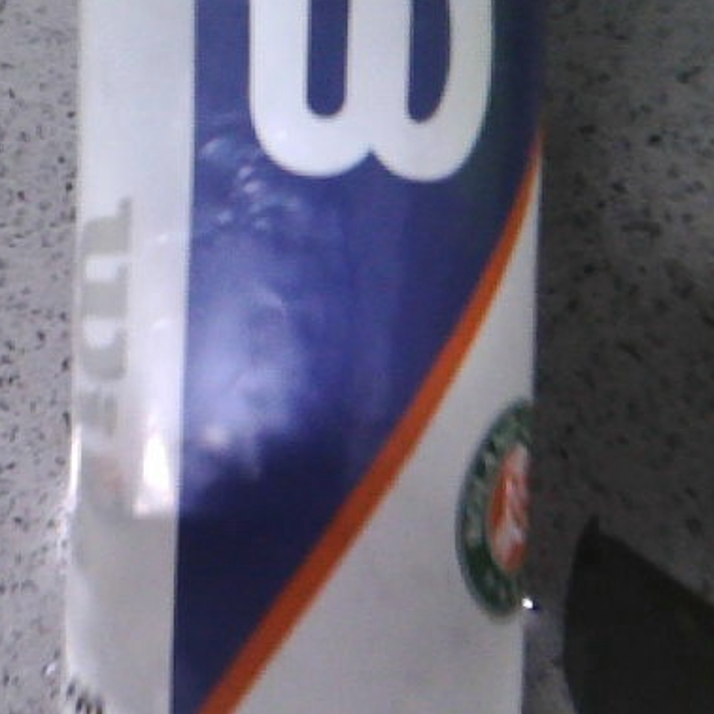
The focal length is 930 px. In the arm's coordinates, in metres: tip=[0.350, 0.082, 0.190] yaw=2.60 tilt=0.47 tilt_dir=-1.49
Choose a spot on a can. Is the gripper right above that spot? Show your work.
Can: pixel (308, 384)
Where the gripper would land: (276, 610)
Error right in the image ≈ 0.005 m
Error up in the image ≈ 0.029 m
Image right, in the arm's axes = (cos(yaw), sin(yaw)) = (cos(2.60), sin(2.60)) = (-0.857, 0.516)
Image up, in the arm's axes = (-sin(yaw), cos(yaw)) = (-0.516, -0.857)
Move = error right × image right + error up × image up = 0.005 × (-0.857, 0.516) + 0.029 × (-0.516, -0.857) = (-0.019, -0.022) m
Target = tip + move = (0.350, 0.082) + (-0.019, -0.022) = (0.331, 0.060) m
Distance to move = √((-0.019)² + (-0.022)²) = 0.029 m
Lined up (within 0.02 m)? 0.029 ≥ 0.02, so no
